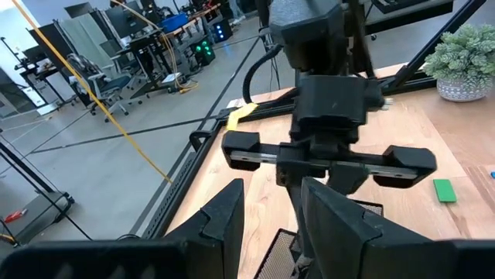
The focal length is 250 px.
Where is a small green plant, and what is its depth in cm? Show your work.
Position in the image: (461, 61)
Edge pixels: (459, 29), (459, 80)
Span in pixels = 80 - 29 = 51 px
Physical span ≈ 10.4 cm
Depth = focal length * physical span / span in pixels = 250 * 10.4 / 51 = 51.0 cm
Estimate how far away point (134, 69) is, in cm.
461.0
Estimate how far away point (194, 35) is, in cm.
515.0
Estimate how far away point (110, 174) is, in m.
2.635
